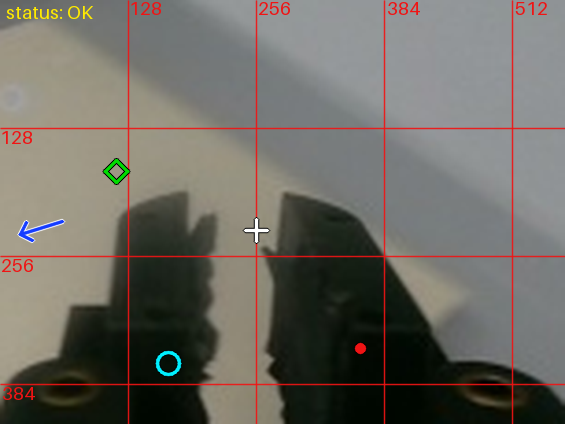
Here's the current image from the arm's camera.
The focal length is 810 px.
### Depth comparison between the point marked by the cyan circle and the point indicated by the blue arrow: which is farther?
The point indicated by the blue arrow.

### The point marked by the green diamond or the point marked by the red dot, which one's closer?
The point marked by the red dot.

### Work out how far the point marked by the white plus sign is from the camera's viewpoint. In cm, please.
Roughly 26.7 cm.

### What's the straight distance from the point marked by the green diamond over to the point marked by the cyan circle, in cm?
Roughly 21.5 cm.

